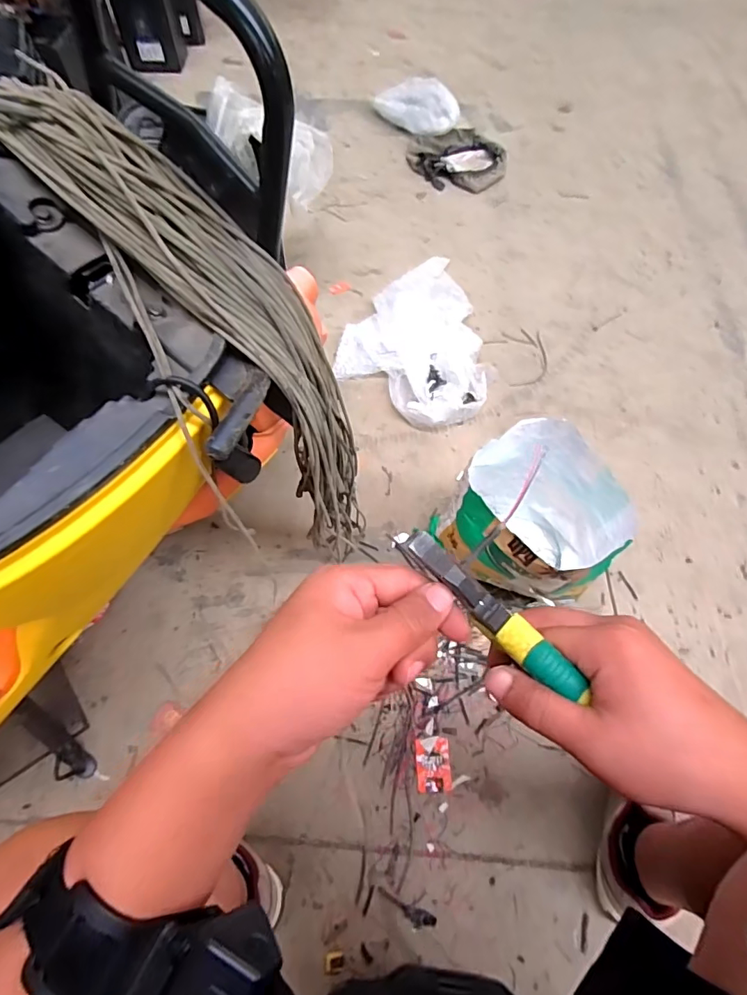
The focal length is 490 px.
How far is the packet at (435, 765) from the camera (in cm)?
73.0
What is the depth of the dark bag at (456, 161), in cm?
151.6
